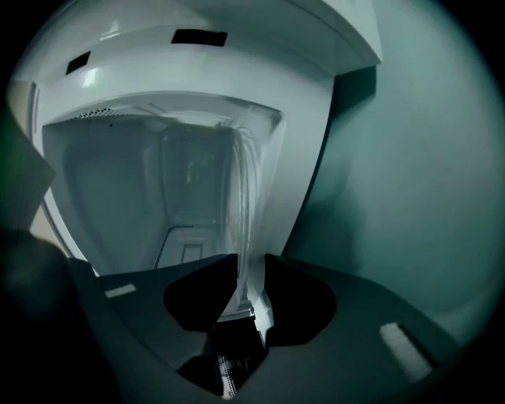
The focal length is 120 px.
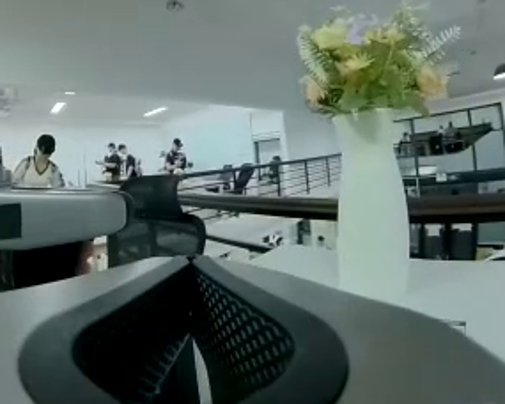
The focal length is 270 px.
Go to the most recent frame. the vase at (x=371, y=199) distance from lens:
0.330 m
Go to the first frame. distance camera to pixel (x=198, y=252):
0.282 m
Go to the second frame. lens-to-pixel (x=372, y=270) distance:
0.342 m
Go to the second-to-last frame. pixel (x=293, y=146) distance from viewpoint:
0.069 m
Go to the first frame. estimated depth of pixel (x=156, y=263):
0.205 m
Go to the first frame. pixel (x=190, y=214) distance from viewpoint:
0.340 m
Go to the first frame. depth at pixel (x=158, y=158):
0.206 m
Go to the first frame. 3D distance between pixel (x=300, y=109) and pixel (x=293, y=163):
0.034 m
